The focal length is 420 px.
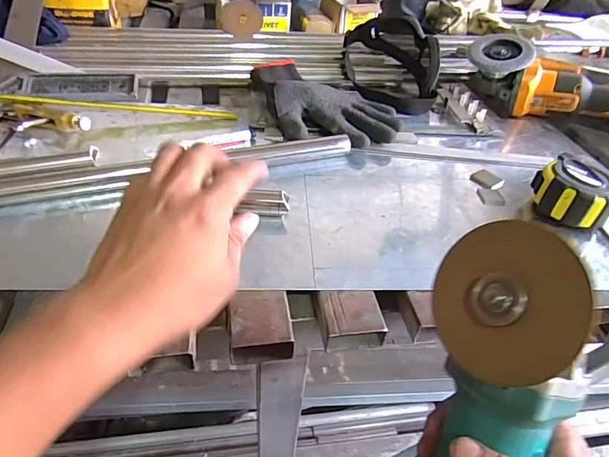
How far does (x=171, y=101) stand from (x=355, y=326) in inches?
17.37

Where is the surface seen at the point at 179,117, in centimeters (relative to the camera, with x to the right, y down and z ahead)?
(-16.9, -14.9, 57.4)

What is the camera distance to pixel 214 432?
92.0cm

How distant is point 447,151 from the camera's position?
0.571 metres

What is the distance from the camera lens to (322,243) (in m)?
0.409

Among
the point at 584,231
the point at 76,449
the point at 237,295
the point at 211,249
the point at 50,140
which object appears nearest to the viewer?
the point at 211,249

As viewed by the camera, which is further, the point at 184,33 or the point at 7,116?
the point at 184,33

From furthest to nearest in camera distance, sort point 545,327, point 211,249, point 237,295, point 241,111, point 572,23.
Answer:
point 572,23 > point 241,111 > point 237,295 > point 211,249 > point 545,327

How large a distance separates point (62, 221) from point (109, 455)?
2.300ft

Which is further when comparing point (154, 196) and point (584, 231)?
point (584, 231)

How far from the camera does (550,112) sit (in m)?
0.638

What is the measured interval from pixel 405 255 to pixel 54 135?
1.433 ft

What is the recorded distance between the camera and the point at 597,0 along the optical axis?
1.035 m

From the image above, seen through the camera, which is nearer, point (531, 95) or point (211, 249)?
point (211, 249)

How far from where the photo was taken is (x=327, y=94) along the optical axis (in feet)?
1.930

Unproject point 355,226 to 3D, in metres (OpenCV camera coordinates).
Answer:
(0.052, -0.002, 0.431)

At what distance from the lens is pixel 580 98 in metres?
0.604

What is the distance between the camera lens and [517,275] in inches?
8.92

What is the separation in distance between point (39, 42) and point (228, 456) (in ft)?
2.687

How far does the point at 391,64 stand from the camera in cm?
72.0

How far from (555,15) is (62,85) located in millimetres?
1090

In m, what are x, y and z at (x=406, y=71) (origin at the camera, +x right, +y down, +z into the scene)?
(0.172, -0.263, 0.710)

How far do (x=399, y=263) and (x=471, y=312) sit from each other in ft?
0.503
